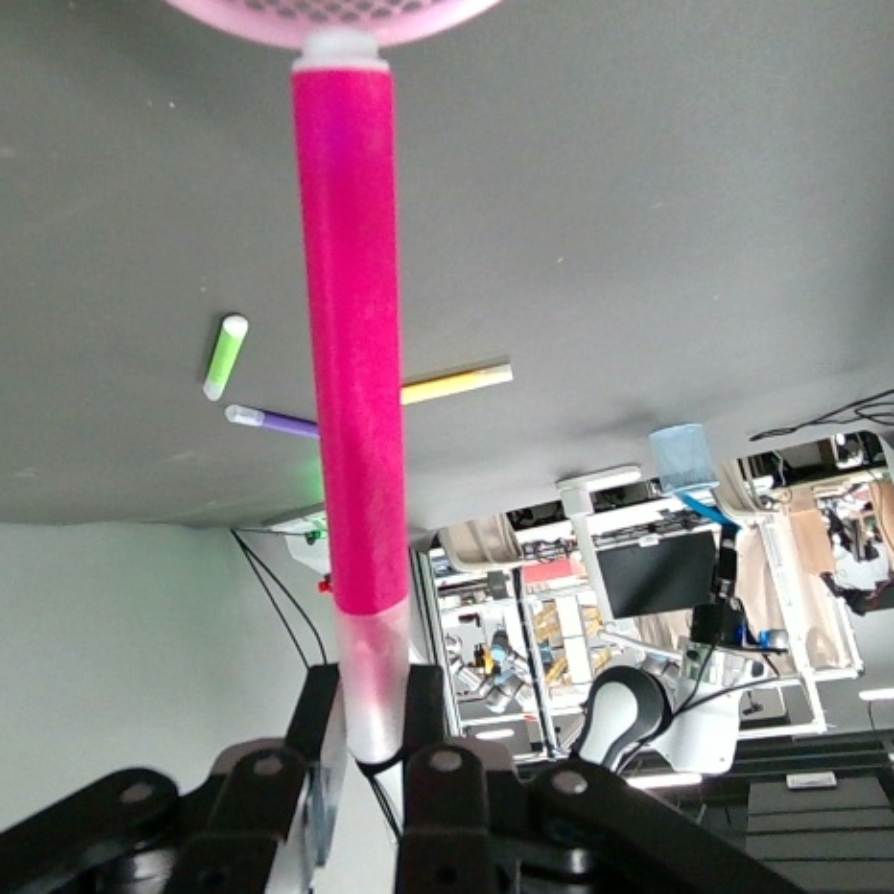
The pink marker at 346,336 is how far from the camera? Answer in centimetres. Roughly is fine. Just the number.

12

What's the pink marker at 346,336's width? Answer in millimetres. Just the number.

14

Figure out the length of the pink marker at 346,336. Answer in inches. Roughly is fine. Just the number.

5

